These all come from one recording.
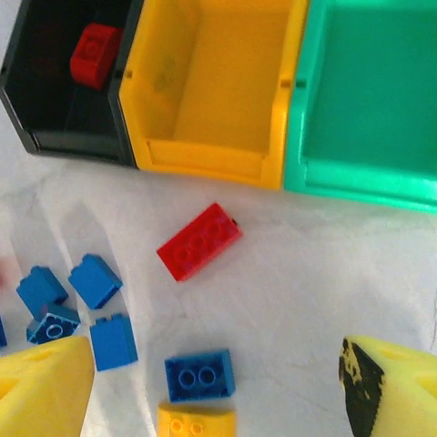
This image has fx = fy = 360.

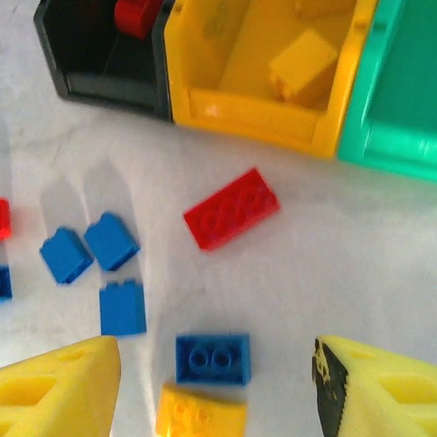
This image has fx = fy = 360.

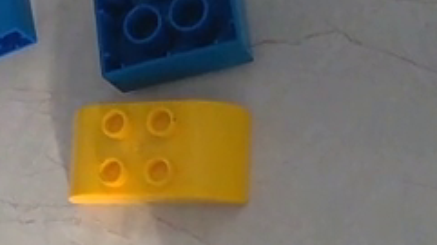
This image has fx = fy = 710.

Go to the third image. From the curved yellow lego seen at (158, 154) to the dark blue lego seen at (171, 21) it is 4 cm.
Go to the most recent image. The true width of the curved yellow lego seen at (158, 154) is 3 cm.
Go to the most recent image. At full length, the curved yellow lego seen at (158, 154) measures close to 6 cm.
